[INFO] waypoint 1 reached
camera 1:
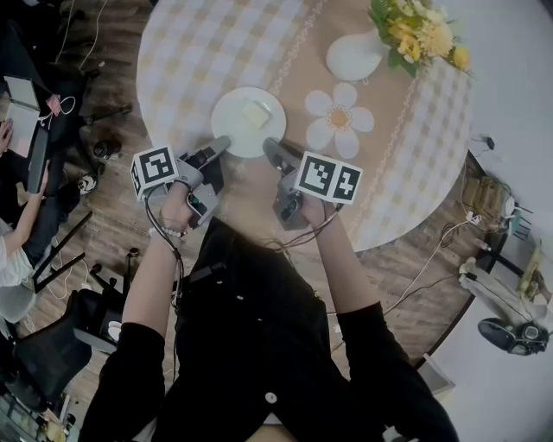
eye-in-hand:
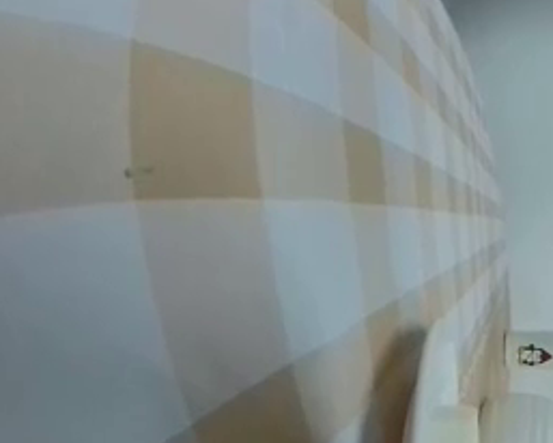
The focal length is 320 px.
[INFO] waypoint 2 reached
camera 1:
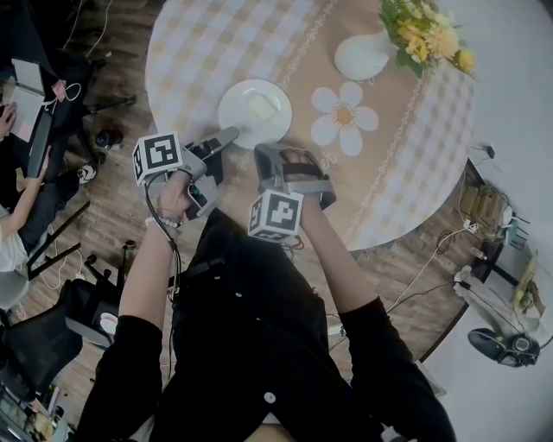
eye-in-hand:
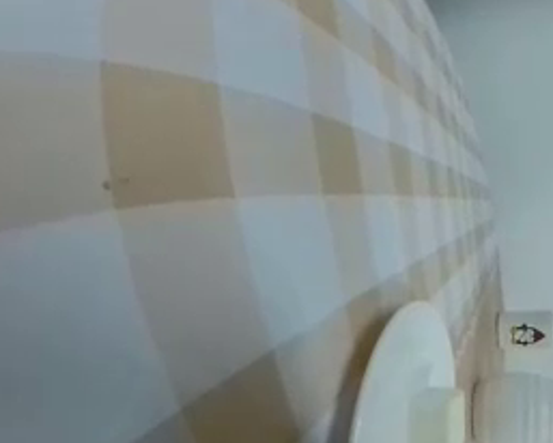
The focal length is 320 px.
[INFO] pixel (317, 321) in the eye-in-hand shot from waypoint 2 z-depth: 0.112 m
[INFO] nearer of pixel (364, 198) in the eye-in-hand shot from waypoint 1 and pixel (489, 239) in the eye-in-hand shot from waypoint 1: pixel (364, 198) in the eye-in-hand shot from waypoint 1
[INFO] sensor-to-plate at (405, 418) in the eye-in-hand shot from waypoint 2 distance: 0.111 m
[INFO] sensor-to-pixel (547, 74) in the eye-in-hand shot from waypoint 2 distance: 0.652 m
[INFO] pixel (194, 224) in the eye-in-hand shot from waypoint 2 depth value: 0.086 m
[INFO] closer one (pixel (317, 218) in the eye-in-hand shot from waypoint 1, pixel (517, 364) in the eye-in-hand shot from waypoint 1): pixel (317, 218) in the eye-in-hand shot from waypoint 1
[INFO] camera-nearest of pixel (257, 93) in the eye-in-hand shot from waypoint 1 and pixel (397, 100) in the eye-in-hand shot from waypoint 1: pixel (257, 93) in the eye-in-hand shot from waypoint 1
